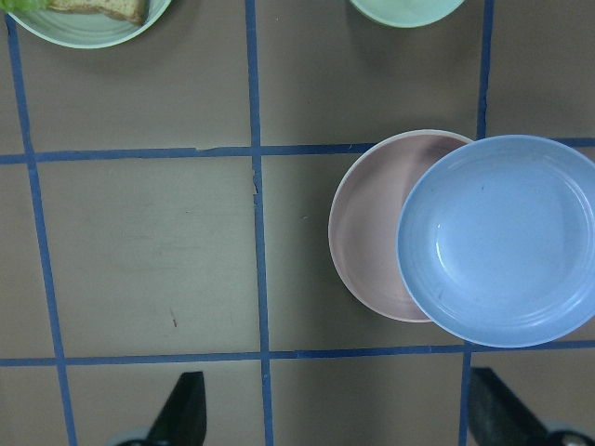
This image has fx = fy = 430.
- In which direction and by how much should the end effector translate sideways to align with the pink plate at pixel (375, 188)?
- That's 6.7 cm right.
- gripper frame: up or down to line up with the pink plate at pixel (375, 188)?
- Shift up.
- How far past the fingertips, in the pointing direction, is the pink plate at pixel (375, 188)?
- 31.9 cm from the fingertips.
